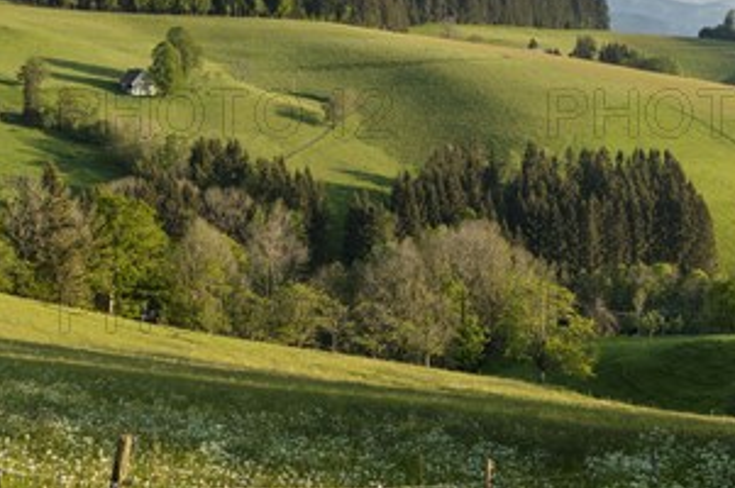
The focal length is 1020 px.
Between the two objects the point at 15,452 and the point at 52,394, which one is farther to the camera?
the point at 52,394

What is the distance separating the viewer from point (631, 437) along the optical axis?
1264 inches

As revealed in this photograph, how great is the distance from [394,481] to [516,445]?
871 centimetres

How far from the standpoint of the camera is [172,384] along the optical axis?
126 ft

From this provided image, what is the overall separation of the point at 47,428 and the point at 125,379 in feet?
53.0

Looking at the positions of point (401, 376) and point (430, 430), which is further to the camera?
point (401, 376)

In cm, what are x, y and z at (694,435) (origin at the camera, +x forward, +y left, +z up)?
(3312, -1018, -595)

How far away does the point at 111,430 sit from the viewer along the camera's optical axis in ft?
79.7

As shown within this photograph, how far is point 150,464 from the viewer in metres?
17.6

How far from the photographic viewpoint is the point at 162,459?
19.9 metres

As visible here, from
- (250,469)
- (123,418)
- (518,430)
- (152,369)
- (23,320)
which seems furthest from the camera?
(23,320)

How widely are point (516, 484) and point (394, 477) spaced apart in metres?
2.72

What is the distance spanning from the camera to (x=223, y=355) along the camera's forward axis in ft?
195

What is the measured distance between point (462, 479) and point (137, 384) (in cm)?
1686

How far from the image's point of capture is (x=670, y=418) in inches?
1742

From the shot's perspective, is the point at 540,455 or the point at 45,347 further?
the point at 45,347

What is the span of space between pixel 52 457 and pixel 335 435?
47.0 feet

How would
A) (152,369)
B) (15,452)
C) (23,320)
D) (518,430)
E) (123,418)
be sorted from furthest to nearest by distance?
(23,320) > (152,369) > (518,430) > (123,418) > (15,452)

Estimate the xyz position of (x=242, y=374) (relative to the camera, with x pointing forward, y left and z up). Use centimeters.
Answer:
(4726, 581, -601)

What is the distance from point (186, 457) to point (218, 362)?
32.7m

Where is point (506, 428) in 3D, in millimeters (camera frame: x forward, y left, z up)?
(32908, -4329, -5768)

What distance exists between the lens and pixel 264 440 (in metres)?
27.3

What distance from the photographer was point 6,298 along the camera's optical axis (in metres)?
66.5
